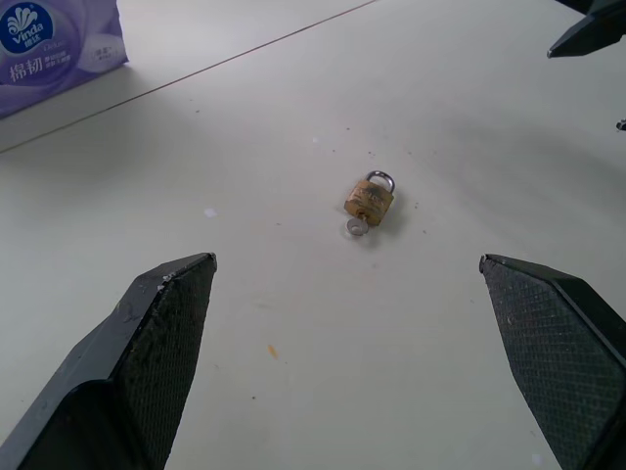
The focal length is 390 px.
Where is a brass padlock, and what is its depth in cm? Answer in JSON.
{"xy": [368, 203], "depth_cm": 22.9}
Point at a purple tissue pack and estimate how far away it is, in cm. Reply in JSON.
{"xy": [57, 43], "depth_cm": 23.7}
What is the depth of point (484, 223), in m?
0.251
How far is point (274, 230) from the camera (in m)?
0.221
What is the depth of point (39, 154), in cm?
22.2
